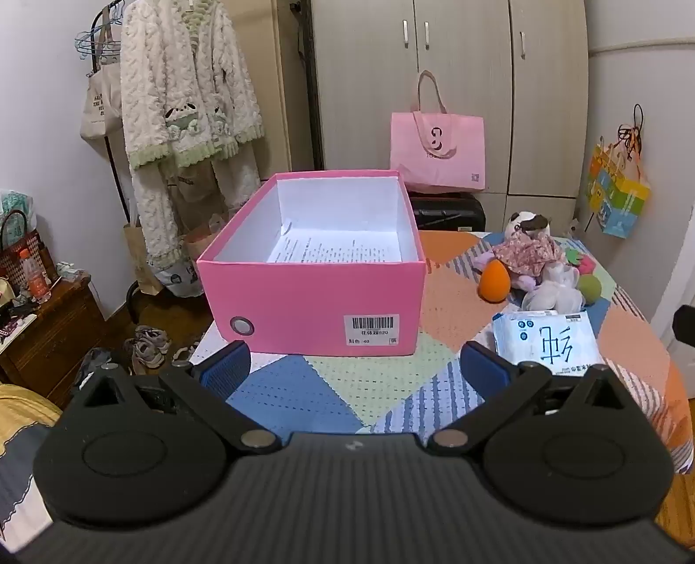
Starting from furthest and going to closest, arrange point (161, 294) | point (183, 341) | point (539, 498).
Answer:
point (161, 294) > point (183, 341) > point (539, 498)

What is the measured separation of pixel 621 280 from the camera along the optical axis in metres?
0.807

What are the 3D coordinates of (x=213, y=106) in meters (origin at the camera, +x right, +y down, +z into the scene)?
(-0.451, -0.581, 0.918)

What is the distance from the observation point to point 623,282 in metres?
0.796

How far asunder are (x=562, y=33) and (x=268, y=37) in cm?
112.4

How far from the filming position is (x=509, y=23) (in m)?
0.765

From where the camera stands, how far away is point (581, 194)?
1.068 metres

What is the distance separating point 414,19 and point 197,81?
2.449ft

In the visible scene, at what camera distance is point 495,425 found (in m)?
0.062

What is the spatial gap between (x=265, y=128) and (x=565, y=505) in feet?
4.519

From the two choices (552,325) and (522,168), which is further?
(522,168)

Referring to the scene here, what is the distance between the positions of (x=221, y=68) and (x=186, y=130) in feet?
0.998

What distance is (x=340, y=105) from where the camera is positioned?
102.1cm

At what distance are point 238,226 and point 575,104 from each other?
4.178ft

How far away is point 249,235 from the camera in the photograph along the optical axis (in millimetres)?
403

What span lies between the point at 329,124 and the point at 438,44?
488 mm

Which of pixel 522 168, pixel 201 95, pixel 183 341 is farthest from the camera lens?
pixel 183 341

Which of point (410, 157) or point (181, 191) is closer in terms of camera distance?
point (410, 157)

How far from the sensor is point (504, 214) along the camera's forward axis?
1178mm

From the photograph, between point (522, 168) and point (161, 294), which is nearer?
point (522, 168)

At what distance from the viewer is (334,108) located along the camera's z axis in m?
1.027

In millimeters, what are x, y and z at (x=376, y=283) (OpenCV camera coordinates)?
(24, 2, 269)

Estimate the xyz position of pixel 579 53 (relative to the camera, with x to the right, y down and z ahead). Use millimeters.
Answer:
(874, -845, 761)
